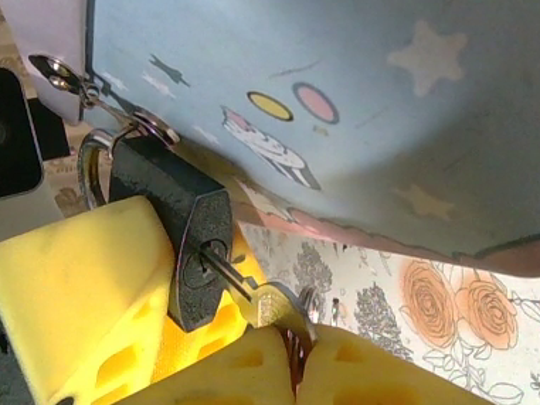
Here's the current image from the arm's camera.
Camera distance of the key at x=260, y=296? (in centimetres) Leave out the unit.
10.1
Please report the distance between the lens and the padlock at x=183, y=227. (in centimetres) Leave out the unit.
10.2
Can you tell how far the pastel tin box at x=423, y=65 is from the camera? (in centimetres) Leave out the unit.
5.9
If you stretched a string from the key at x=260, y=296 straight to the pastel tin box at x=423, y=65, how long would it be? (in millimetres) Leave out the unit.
55
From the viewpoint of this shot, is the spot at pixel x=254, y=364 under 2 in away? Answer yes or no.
no
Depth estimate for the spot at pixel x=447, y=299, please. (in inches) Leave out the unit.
9.3
